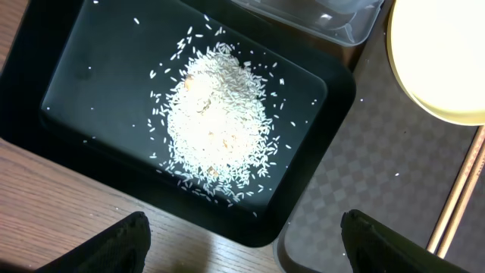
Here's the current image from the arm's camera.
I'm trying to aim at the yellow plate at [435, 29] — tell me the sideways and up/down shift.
Right 0.193 metres, up 0.062 metres.
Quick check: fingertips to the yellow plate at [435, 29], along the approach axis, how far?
0.199 metres.
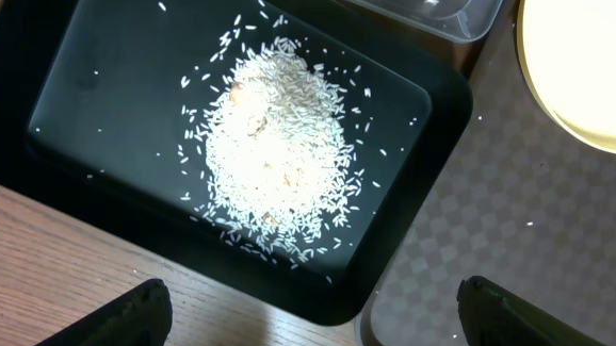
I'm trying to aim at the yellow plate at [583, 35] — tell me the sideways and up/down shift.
Right 0.195 metres, up 0.054 metres.
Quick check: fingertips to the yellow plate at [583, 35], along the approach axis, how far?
0.195 metres.
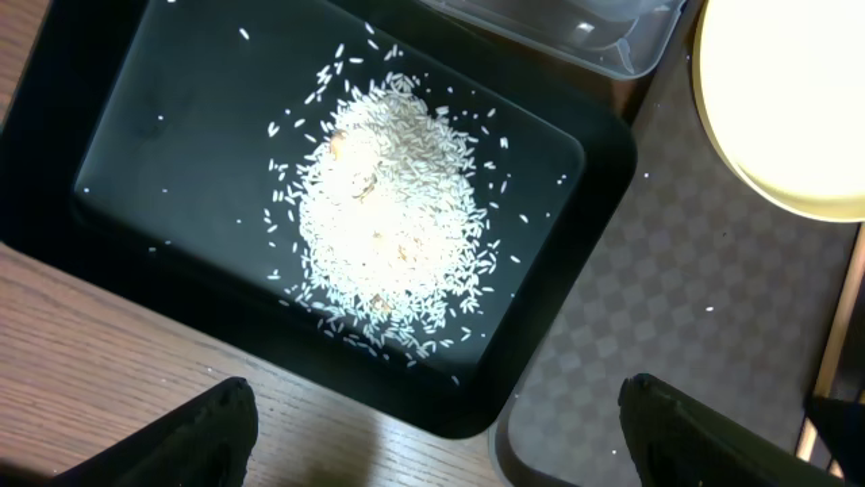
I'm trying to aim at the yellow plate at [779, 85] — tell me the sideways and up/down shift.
Right 0.197 metres, up 0.044 metres.
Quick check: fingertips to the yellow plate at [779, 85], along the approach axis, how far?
0.193 metres.
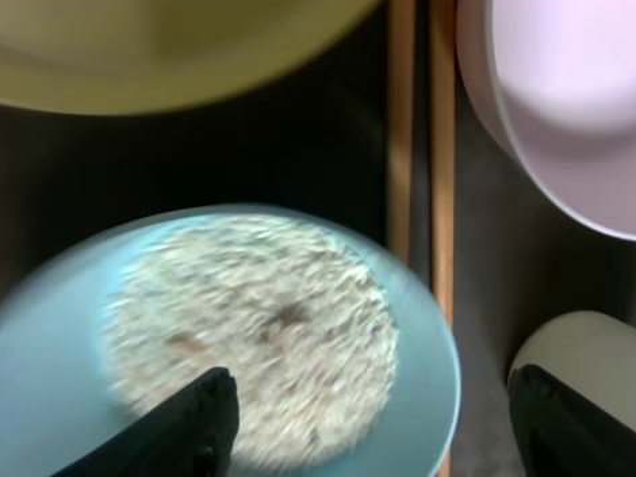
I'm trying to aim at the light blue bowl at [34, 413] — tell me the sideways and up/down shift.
Left 0.094 metres, down 0.028 metres.
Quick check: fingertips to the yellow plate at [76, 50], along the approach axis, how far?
0.055 metres.
